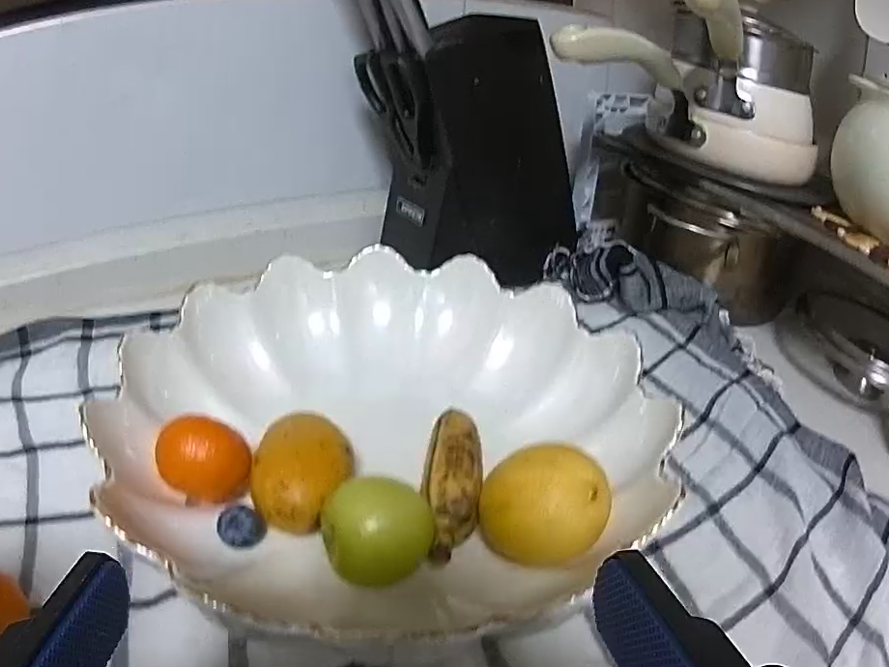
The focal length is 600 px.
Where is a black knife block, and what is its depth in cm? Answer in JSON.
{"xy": [494, 189], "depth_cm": 43.7}
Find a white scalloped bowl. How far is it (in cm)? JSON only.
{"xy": [376, 346], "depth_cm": 38.5}
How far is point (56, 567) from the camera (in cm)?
26.4
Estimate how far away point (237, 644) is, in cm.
23.7
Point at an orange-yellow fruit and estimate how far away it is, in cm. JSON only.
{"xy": [204, 460], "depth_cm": 26.8}
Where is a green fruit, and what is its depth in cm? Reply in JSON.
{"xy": [376, 521], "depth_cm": 23.4}
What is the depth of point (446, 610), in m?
0.236
